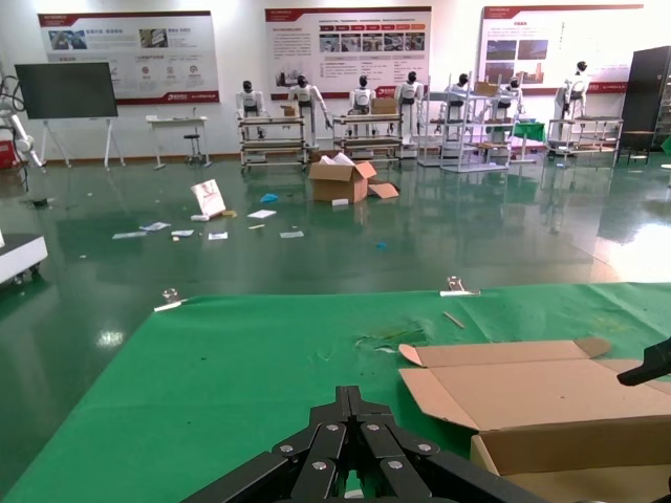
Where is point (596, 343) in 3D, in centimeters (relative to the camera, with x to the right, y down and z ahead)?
(39.6, 14.1, 61.2)

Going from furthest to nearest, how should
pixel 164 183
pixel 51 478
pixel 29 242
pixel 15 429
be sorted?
pixel 164 183 > pixel 29 242 > pixel 15 429 > pixel 51 478

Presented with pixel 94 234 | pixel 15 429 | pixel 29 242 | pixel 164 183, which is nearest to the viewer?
pixel 15 429

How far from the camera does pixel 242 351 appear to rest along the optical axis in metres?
0.620

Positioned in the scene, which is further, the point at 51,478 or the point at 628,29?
the point at 628,29

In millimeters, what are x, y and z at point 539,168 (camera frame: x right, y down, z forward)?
(2799, -1101, 5534)

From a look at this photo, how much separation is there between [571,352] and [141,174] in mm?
5923

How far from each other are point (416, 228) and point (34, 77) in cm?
543.2

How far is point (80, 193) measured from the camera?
187.95 inches

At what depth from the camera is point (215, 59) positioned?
219.58 inches

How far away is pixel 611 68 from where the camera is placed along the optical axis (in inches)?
227.01

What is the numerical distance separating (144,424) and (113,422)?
3.9 centimetres

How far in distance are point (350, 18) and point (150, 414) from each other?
20.135 ft

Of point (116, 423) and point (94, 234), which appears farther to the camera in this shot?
point (94, 234)

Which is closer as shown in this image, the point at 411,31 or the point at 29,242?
the point at 29,242

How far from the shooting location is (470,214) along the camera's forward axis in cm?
380.9

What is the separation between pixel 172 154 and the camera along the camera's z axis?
6128 millimetres

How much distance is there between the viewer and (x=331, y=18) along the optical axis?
219.30 inches

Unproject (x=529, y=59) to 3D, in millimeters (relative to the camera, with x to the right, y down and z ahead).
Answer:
(2808, -2710, 5798)

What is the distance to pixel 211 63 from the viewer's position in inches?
219.08

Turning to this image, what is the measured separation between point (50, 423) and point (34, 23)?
19.757ft

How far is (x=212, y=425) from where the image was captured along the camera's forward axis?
475 mm

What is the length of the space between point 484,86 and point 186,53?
4.008 meters
